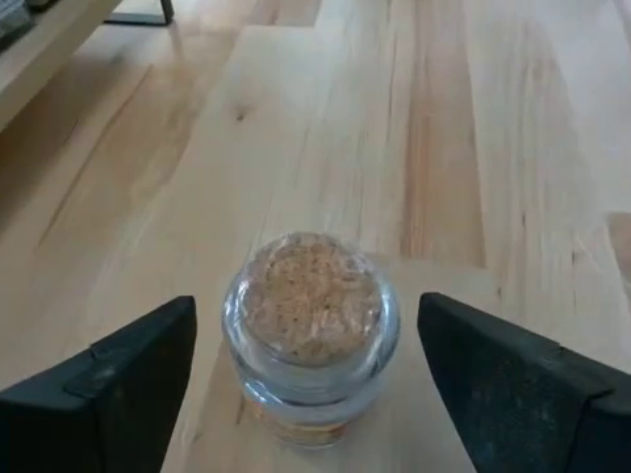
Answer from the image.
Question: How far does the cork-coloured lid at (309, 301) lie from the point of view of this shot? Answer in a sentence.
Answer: It's 8.5 centimeters away.

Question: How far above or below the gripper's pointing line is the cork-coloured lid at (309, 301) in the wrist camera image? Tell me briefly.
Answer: Around 1.5 centimeters up, I think.

